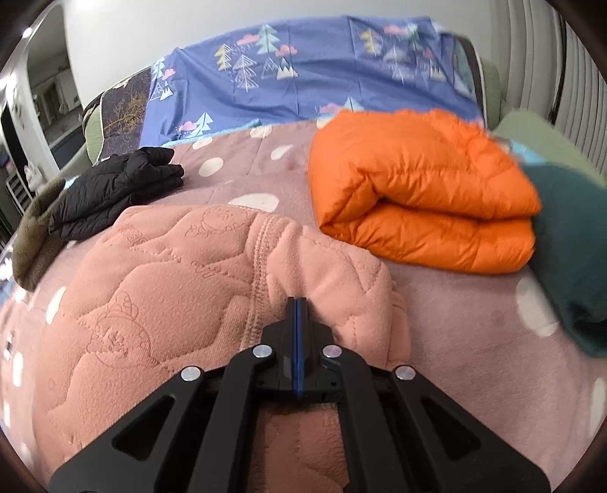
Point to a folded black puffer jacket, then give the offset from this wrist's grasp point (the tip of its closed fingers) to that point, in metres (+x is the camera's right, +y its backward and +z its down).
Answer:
[113,189], offset (-0.316, -0.164, -0.136)

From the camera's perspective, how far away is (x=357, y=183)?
0.163 m

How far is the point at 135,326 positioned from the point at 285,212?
182 millimetres

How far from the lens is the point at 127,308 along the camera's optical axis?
0.099m

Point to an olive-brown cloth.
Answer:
(34, 242)

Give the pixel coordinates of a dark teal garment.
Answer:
(572, 258)

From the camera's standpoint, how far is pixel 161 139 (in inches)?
30.09

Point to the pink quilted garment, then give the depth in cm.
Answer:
[159,288], 10.9 cm

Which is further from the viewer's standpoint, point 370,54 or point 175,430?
point 370,54

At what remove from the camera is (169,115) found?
0.765 metres

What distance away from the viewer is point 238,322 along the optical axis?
0.353 ft

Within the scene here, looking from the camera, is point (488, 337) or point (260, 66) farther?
point (260, 66)

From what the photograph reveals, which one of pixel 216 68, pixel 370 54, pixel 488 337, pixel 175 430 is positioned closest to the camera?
pixel 175 430

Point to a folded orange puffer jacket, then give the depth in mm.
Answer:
[421,197], 158 mm

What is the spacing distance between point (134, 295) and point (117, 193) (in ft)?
1.011

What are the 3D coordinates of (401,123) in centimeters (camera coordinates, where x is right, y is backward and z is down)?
(11.1, -21.7, -13.9)

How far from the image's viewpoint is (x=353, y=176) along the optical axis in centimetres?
16.3

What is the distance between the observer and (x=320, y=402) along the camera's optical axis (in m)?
0.070

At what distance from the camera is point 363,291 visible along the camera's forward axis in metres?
0.110

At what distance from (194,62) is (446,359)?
118.9cm

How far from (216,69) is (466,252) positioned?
103.8 centimetres

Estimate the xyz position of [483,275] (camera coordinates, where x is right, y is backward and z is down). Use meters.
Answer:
(0.161, -0.161, 0.024)
